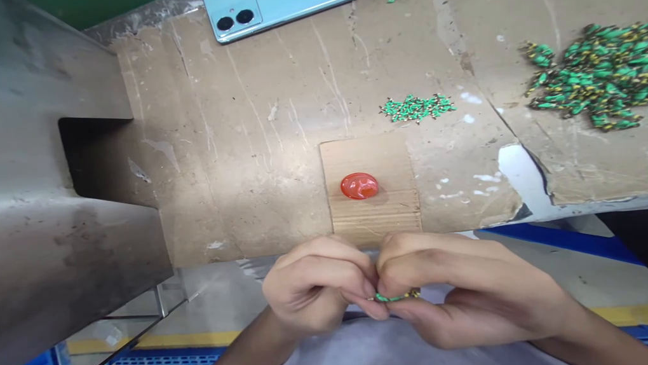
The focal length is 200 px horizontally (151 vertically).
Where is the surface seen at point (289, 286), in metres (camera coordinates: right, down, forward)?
(-0.021, 0.082, 0.115)

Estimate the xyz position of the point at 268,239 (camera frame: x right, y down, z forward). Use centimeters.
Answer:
(-6.7, 9.0, 23.0)

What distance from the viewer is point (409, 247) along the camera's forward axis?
11.8 centimetres

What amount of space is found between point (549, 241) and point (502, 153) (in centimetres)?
91.2

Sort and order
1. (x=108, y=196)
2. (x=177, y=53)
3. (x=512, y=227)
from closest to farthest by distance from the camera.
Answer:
(x=177, y=53), (x=108, y=196), (x=512, y=227)

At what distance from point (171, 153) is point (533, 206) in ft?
1.331

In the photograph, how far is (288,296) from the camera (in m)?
0.119

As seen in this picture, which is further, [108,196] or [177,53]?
[108,196]

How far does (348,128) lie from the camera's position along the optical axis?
0.223 metres

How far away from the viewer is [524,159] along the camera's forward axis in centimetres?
21.9

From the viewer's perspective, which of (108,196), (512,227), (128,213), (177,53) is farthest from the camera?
(512,227)

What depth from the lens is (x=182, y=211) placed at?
236 millimetres

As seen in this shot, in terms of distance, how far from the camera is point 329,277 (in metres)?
0.106

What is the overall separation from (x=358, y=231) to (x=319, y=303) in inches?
4.19

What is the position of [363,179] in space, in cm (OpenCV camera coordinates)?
(3.5, -0.4, 19.0)

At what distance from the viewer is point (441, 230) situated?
223 mm

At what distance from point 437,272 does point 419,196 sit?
13.5cm

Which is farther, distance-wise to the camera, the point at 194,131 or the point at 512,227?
the point at 512,227

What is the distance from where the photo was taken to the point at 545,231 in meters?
0.791

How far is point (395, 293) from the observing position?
10.7cm

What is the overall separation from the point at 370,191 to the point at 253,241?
6.26 inches

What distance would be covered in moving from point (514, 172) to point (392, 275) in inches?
7.95
